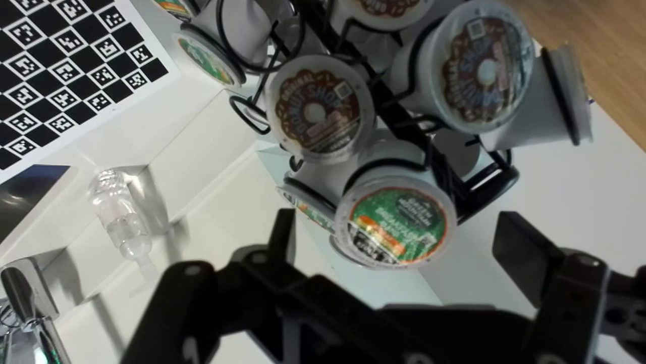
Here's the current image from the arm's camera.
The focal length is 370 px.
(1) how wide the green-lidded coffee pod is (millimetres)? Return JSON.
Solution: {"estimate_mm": 45}
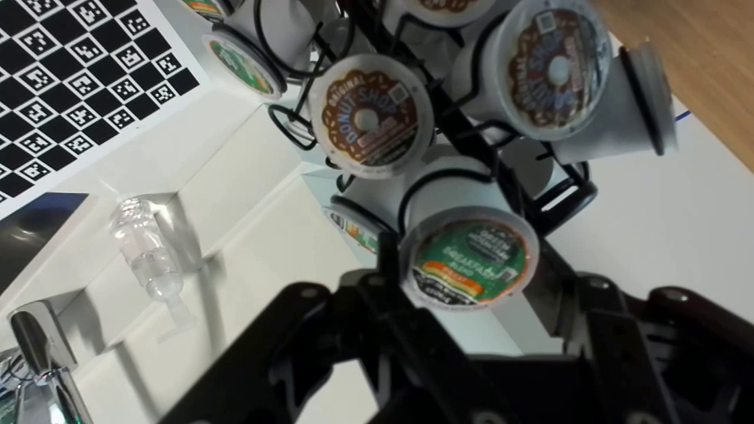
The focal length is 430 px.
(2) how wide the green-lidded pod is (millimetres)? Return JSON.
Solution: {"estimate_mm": 44}
